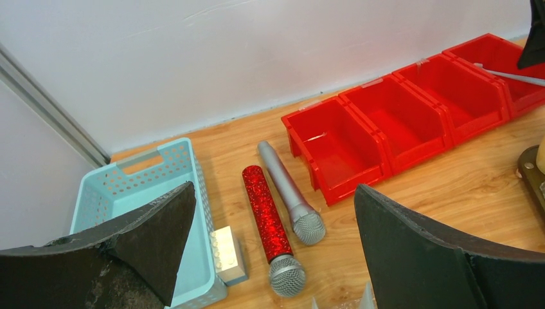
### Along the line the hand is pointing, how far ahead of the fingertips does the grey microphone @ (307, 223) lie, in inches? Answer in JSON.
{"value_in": 4.0}

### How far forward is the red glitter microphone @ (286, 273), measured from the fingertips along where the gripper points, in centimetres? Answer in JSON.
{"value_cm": 3.0}

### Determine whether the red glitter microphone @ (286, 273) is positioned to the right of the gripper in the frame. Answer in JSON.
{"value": true}

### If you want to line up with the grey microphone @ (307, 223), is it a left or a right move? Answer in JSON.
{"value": "right"}

